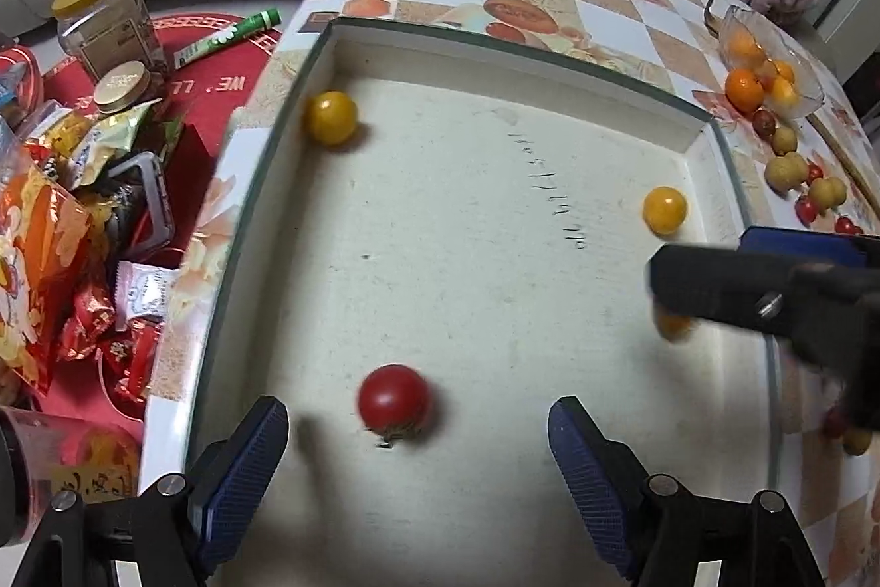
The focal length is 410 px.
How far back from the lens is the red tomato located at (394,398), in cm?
about 11.1 centimetres

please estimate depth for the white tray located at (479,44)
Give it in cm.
about 16.3 centimetres

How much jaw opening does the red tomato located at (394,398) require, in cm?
about 2.3 centimetres

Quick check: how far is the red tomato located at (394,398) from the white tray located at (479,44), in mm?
about 156 millimetres

